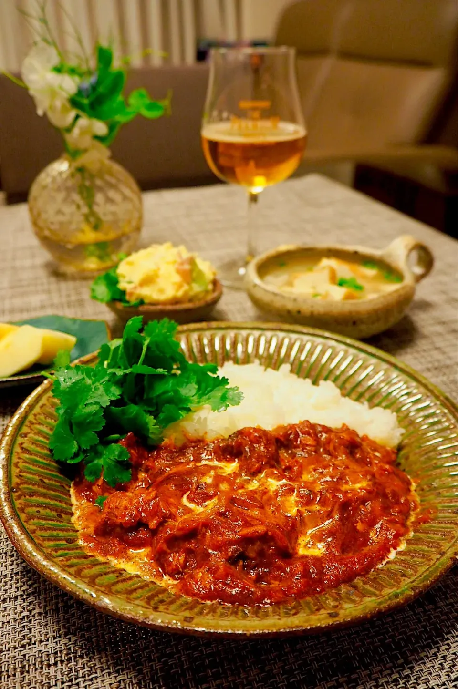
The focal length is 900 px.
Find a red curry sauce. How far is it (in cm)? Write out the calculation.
Pixel: (253, 512)
Opposite edges: (77, 523), (416, 501)
Apparent size = sqrt((416 - 77)**2 + (523 - 501)**2) = 340 px
Actual size ~ 16.3 cm
Depth = focal length * actual size / apparent size = 900 * 16.3 / 340 = 43.1 cm
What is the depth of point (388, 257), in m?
0.624
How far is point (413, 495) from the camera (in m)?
0.461
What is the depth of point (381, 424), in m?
0.487
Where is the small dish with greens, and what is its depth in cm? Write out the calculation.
Pixel: (159, 284)
Opposite edges: (92, 286), (220, 284)
Apparent size = sqrt((220 - 92)**2 + (286 - 284)**2) = 128 px
Actual size ~ 8.5 cm
Depth = focal length * actual size / apparent size = 900 * 8.5 / 128 = 59.8 cm
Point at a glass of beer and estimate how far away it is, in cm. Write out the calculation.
Pixel: (252, 128)
Opposite edges: (240, 286), (256, 49)
Apparent size = sqrt((256 - 240)**2 + (286 - 49)**2) = 238 px
Actual size ~ 17.5 cm
Depth = focal length * actual size / apparent size = 900 * 17.5 / 238 = 66.2 cm
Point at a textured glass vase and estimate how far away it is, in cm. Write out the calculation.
Pixel: (86, 211)
Opposite edges: (77, 159), (96, 271)
Apparent size = sqrt((96 - 77)**2 + (271 - 159)**2) = 114 px
Actual size ~ 8.7 cm
Depth = focal length * actual size / apparent size = 900 * 8.7 / 114 = 68.7 cm
